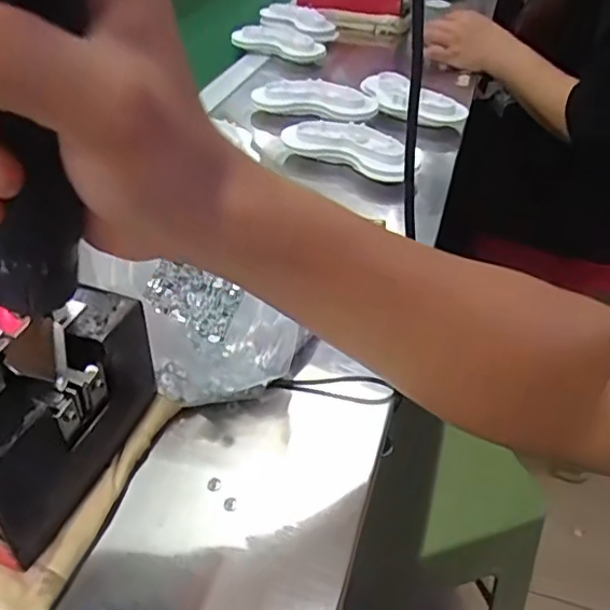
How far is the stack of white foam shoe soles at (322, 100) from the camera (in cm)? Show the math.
Opposite edges: (251, 92), (378, 105)
Real size ~ 15.5 cm
Size in pixels = sqrt((378 - 251)**2 + (105 - 92)**2) = 128 px
Focal length ~ 610 px
Depth = focal length * real size / size in pixels = 610 * 15.5 / 128 = 73.9 cm
